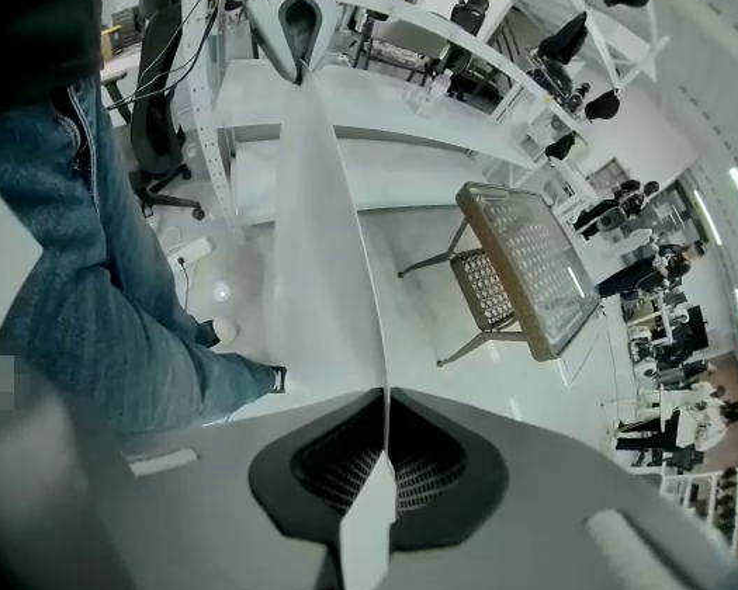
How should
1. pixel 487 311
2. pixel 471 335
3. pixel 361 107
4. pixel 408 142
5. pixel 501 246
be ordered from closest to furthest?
pixel 501 246, pixel 361 107, pixel 487 311, pixel 471 335, pixel 408 142

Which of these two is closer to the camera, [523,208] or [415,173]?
[523,208]

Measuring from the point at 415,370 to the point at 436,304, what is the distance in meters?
0.403

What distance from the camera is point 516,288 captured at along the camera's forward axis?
529 mm

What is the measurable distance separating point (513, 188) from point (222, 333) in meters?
1.375

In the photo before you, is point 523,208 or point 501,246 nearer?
point 501,246

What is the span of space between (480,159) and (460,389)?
6.608 ft

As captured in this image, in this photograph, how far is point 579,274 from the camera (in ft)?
2.175

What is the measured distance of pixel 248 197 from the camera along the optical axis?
0.885 metres

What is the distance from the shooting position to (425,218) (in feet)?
4.656

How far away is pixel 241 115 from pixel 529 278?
3.238ft

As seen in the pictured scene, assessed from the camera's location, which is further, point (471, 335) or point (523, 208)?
point (471, 335)

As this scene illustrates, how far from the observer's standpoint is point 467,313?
1.234 metres

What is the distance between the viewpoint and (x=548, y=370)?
1.265 metres

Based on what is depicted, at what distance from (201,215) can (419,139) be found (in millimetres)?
1613

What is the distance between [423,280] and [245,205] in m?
1.019

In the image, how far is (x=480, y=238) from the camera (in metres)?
0.610

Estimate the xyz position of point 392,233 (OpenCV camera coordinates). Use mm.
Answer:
(147, -385, 1293)

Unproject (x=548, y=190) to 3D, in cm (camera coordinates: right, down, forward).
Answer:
(185.3, -109.1, 161.3)

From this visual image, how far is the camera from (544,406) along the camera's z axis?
3.747ft

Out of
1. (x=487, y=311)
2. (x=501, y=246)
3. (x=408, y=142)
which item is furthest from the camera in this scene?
(x=408, y=142)

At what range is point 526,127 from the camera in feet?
4.008

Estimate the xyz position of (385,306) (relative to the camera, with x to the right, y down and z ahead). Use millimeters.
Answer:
(88, 63, 1112)
